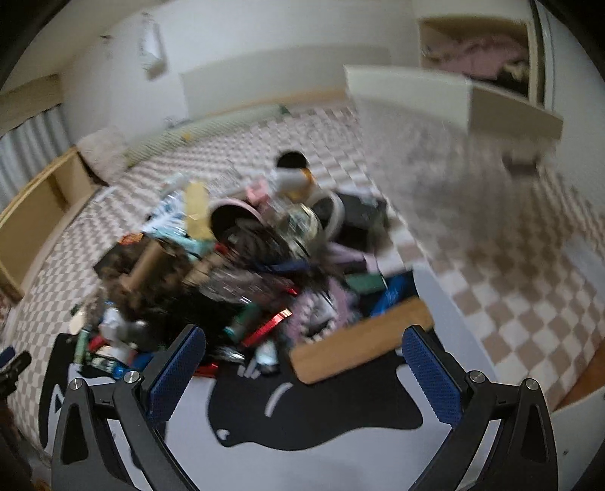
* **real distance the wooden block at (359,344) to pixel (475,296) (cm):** 18
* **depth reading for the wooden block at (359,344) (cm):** 23
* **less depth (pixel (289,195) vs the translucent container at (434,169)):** translucent container at (434,169)
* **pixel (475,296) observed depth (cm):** 25
